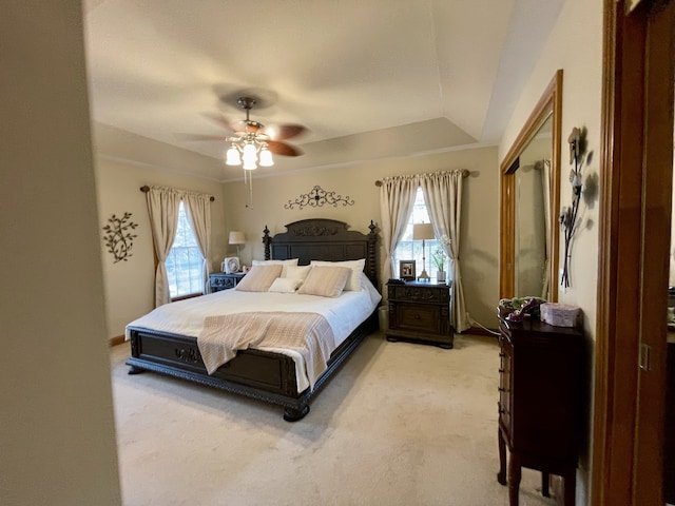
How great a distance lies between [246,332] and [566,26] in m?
2.78

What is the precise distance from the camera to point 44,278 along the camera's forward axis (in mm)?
584

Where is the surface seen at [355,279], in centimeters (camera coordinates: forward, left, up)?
(380, -25, -36)

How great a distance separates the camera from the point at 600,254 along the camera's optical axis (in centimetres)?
106

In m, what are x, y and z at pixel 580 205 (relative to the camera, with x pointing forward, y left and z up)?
(1.28, -1.09, 0.21)

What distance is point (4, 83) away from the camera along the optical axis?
1.73 feet

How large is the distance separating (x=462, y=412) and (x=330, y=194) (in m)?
3.43

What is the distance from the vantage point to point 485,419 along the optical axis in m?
2.15

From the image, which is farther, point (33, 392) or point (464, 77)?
point (464, 77)

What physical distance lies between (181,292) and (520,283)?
4.95 m

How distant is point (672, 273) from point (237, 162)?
10.2ft

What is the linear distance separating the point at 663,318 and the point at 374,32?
2.05m

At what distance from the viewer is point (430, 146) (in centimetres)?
384

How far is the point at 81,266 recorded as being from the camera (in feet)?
2.13

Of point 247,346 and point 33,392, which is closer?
point 33,392

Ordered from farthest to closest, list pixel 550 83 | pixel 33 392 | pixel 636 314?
pixel 550 83 > pixel 636 314 > pixel 33 392

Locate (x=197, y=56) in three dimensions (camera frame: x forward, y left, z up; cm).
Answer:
(202, 99, 139)

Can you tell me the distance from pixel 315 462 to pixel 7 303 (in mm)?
1796

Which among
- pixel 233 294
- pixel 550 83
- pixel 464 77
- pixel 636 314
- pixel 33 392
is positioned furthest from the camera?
pixel 233 294

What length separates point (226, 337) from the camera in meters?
2.43

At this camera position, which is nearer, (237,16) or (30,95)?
(30,95)

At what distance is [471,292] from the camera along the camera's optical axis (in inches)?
154

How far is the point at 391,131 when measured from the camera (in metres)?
3.60
